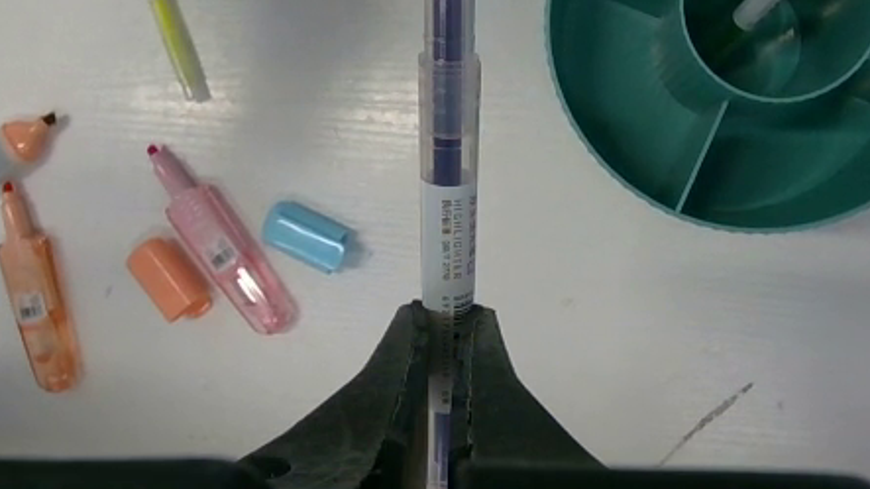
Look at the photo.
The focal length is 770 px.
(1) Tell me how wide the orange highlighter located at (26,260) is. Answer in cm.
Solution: 2.5 centimetres
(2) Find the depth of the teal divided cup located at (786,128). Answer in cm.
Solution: 33.0 centimetres
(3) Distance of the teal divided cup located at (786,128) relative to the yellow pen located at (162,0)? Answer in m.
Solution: 0.304 metres
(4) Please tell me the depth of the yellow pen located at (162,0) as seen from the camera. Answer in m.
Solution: 0.383 metres
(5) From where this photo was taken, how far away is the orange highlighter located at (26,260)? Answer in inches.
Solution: 15.8 inches
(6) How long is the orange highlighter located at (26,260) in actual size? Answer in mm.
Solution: 112 millimetres
